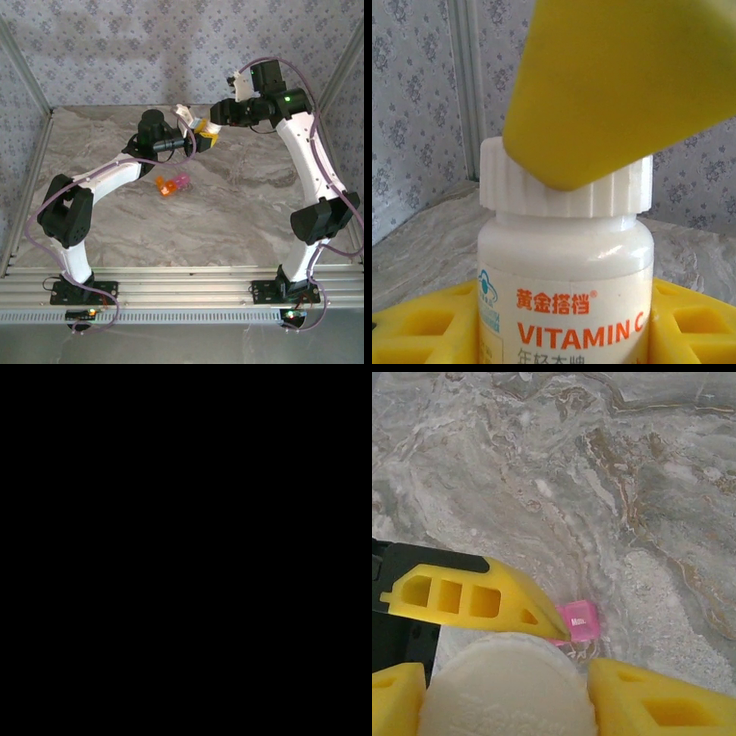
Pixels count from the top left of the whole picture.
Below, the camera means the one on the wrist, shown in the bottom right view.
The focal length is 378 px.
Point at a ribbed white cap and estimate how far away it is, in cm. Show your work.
Location: (505, 714)
Edge pixels: (425, 700), (589, 700)
Size in the image = 589 - 425 = 164 px
Actual size ≈ 3.7 cm
Distance = focal length · actual size / size in the image = 378 · 3.7 / 164 = 8.5 cm
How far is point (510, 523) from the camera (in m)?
0.49
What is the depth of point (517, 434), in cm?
51.9
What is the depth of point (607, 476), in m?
0.44
